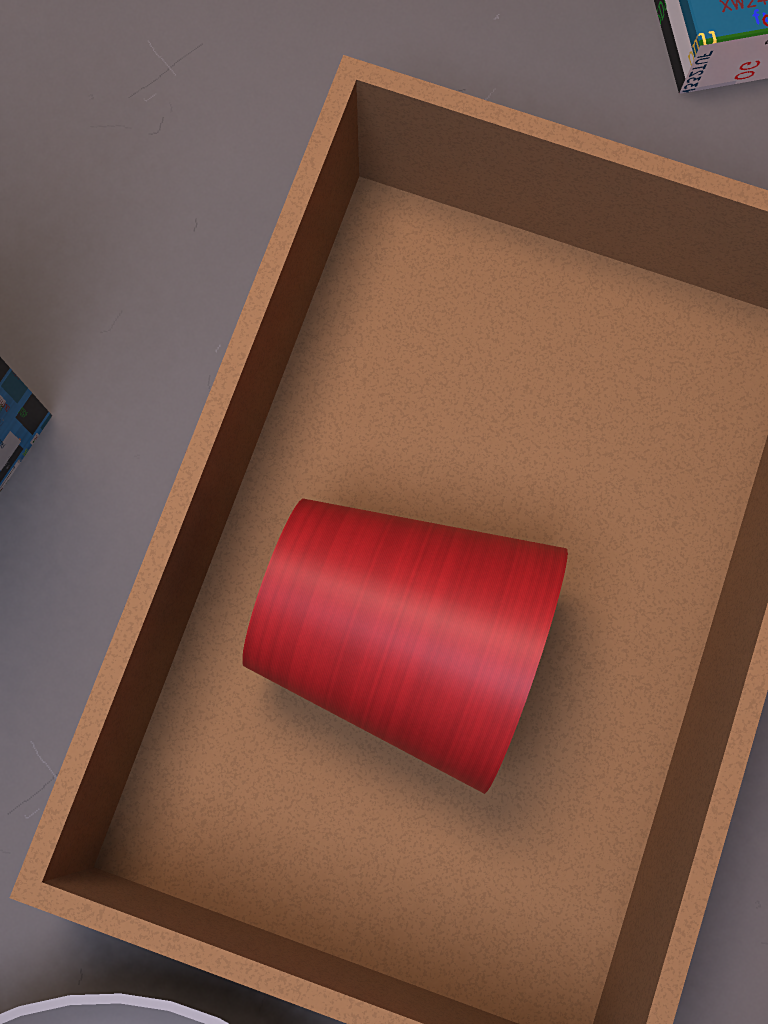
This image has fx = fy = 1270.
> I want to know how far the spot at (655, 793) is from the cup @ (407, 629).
132 millimeters
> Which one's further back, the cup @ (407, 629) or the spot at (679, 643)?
The spot at (679, 643)
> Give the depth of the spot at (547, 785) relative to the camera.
462 millimeters
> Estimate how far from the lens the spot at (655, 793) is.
462 millimeters
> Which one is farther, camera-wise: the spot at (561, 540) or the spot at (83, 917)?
The spot at (561, 540)
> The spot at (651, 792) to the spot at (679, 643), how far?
56 millimeters
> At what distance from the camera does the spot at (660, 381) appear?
494 millimeters
